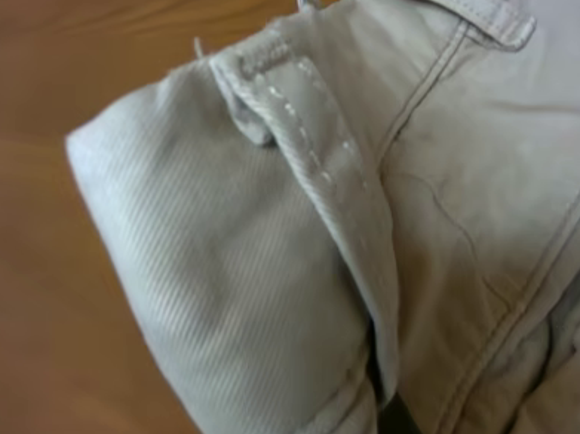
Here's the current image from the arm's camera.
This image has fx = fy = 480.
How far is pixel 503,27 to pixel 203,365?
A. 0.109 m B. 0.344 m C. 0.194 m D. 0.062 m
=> C.
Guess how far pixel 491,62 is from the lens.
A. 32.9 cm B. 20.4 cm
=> B.
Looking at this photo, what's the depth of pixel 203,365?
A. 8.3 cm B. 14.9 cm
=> A.
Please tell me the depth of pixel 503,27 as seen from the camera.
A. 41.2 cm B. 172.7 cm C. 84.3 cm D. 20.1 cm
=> D.
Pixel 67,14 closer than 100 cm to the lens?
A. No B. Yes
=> B.
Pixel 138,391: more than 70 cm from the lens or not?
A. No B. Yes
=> A.
